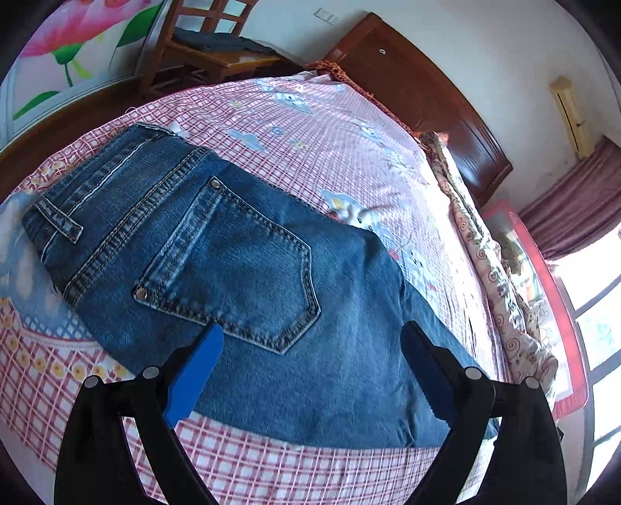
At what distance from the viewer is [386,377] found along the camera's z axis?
22.0 cm

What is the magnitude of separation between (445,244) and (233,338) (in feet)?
2.201

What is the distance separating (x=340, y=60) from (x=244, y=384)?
1.808 m

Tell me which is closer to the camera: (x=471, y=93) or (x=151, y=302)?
(x=151, y=302)

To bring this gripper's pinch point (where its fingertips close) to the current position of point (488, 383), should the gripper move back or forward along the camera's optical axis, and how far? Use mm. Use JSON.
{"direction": "back", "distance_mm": 75}

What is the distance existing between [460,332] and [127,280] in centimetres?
53.9

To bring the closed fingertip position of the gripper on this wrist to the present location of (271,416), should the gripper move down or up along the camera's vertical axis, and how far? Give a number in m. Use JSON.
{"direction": "down", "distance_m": 0.074}

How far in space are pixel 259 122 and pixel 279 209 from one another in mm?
228

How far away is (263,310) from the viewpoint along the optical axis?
0.175m

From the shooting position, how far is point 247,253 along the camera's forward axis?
0.614 ft

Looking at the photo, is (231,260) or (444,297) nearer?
(231,260)

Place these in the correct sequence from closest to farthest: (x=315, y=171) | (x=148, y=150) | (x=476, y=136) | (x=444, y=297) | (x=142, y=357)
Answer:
(x=142, y=357), (x=148, y=150), (x=315, y=171), (x=444, y=297), (x=476, y=136)

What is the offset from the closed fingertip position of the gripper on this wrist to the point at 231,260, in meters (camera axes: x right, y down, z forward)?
(-0.058, -0.035, 0.045)

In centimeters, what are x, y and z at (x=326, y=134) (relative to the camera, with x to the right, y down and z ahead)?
(4.1, -29.1, 49.9)

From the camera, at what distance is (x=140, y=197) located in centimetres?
14.7

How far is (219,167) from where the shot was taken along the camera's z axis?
0.205 metres

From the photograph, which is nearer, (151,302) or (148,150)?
(151,302)

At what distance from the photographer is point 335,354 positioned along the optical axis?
0.647 feet

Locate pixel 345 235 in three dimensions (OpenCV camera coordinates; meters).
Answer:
(0.042, -0.028, 0.270)

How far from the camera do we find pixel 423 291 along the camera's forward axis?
0.373 metres

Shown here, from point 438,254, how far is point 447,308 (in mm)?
173

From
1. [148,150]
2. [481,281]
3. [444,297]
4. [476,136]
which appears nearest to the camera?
[148,150]

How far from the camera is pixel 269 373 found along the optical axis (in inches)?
6.01

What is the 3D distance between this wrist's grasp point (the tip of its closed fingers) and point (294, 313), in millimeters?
63

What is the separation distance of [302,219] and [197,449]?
0.734 feet

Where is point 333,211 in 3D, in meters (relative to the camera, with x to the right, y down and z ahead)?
(0.034, -0.069, 0.328)

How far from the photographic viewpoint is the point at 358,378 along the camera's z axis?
7.82 inches
